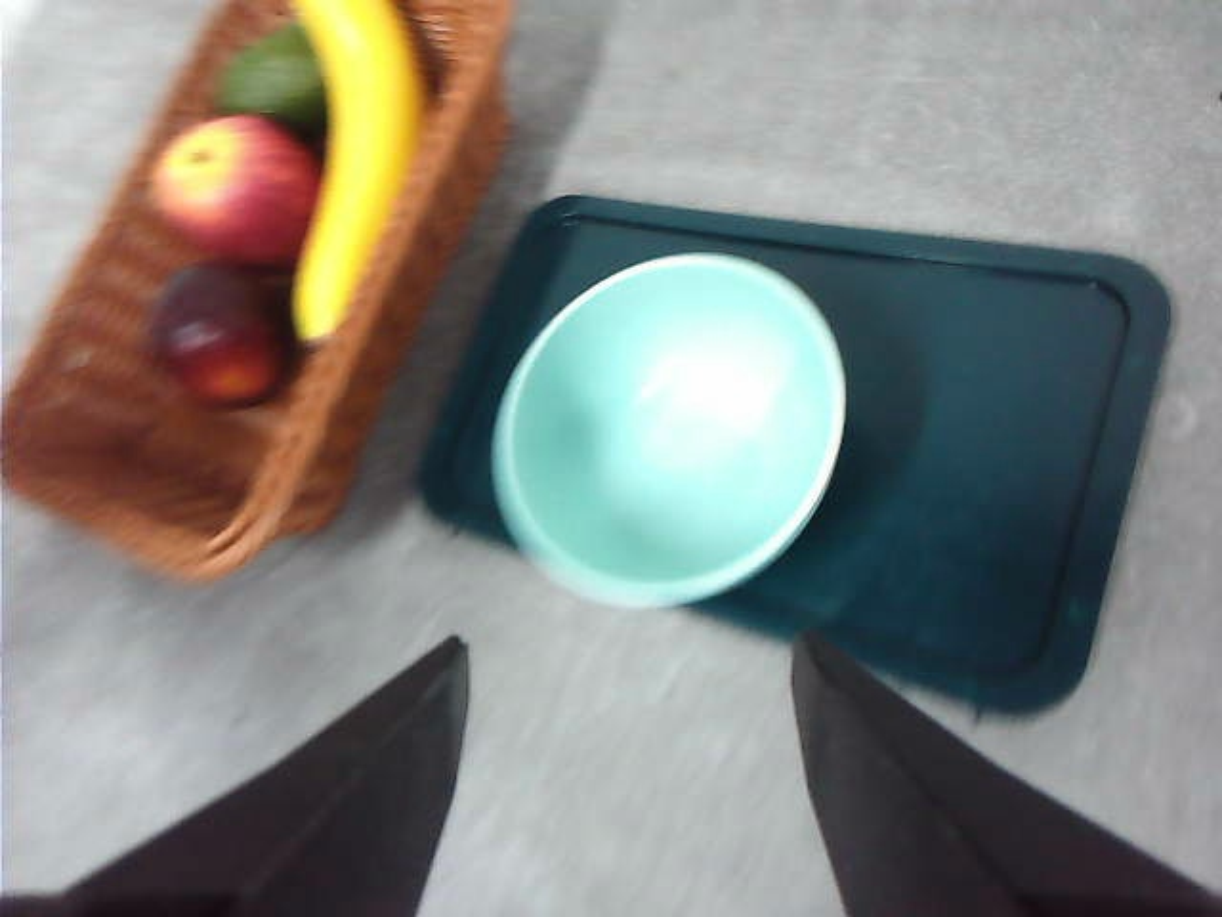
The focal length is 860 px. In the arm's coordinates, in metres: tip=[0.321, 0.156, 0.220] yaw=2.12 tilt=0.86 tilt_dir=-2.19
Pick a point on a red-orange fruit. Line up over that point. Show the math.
Red-orange fruit: pixel (237, 188)
Where the gripper would land: (863, 758)
Gap right in the picture ≈ -0.237 m
Gap up in the picture ≈ 0.240 m
Picture right, in the arm's axes = (cos(yaw), sin(yaw)) = (cos(2.12), sin(2.12)) = (-0.522, 0.853)
Picture up, in the arm's axes = (-sin(yaw), cos(yaw)) = (-0.853, -0.522)
Move = gap right × picture right + gap up × picture up = -0.237 × (-0.522, 0.853) + 0.240 × (-0.853, -0.522) = (-0.081, -0.327) m
New position = tip + move = (0.321, 0.156) + (-0.081, -0.327) = (0.240, -0.171) m
Length of the move = √((-0.081)² + (-0.327)²) = 0.337 m
Lined up before the move (within 0.02 m)? 0.337 ≥ 0.02, so no
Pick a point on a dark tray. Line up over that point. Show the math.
Dark tray: pixel (991, 438)
Where the gripper would land: (863, 758)
Gap right in the picture ≈ 0.055 m
Gap up in the picture ≈ 0.103 m
Picture right, in the arm's axes = (cos(yaw), sin(yaw)) = (cos(2.12), sin(2.12)) = (-0.522, 0.853)
Picture up, in the arm's axes = (-sin(yaw), cos(yaw)) = (-0.853, -0.522)
Move = gap right × picture right + gap up × picture up = 0.055 × (-0.522, 0.853) + 0.103 × (-0.853, -0.522) = (-0.117, -0.007) m
New position = tip + move = (0.321, 0.156) + (-0.117, -0.007) = (0.204, 0.149) m
Length of the move = √((-0.117)² + (-0.007)²) = 0.117 m
Lined up before the move (within 0.02 m)? 0.117 ≥ 0.02, so no
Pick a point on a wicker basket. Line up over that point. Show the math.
Wicker basket: pixel (115, 459)
Where the gripper would land: (863, 758)
Gap right in the picture ≈ -0.345 m
Gap up in the picture ≈ 0.143 m
Picture right, in the arm's axes = (cos(yaw), sin(yaw)) = (cos(2.12), sin(2.12)) = (-0.522, 0.853)
Picture up, in the arm's axes = (-sin(yaw), cos(yaw)) = (-0.853, -0.522)
Move = gap right × picture right + gap up × picture up = -0.345 × (-0.522, 0.853) + 0.143 × (-0.853, -0.522) = (0.058, -0.369) m
New position = tip + move = (0.321, 0.156) + (0.058, -0.369) = (0.379, -0.213) m
Length of the move = √(0.058² + (-0.369)²) = 0.374 m
Lined up before the move (within 0.02 m)? 0.374 ≥ 0.02, so no
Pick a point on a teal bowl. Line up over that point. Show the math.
Teal bowl: pixel (669, 430)
Where the gripper would land: (863, 758)
Gap right in the picture ≈ -0.062 m
Gap up in the picture ≈ 0.123 m
Picture right, in the arm's axes = (cos(yaw), sin(yaw)) = (cos(2.12), sin(2.12)) = (-0.522, 0.853)
Picture up, in the arm's axes = (-sin(yaw), cos(yaw)) = (-0.853, -0.522)
Move = gap right × picture right + gap up × picture up = -0.062 × (-0.522, 0.853) + 0.123 × (-0.853, -0.522) = (-0.073, -0.117) m
New position = tip + move = (0.321, 0.156) + (-0.073, -0.117) = (0.248, 0.039) m
Length of the move = √((-0.073)² + (-0.117)²) = 0.138 m
Lined up before the move (within 0.02 m)? 0.138 ≥ 0.02, so no
